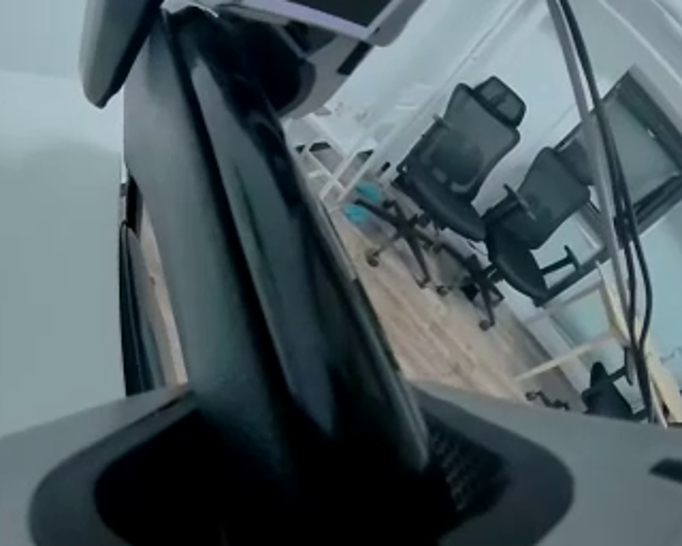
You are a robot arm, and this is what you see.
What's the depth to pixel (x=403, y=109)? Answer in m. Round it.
Approximately 1.4 m.

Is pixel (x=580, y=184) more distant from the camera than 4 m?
no

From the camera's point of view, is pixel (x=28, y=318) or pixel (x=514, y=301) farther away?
That would be pixel (x=514, y=301).

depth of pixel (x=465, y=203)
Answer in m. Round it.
It's roughly 1.8 m from the lens.

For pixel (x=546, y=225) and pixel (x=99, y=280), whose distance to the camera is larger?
Pixel (x=546, y=225) is further.

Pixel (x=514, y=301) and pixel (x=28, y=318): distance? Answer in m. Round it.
Around 2.9 m, point to point.

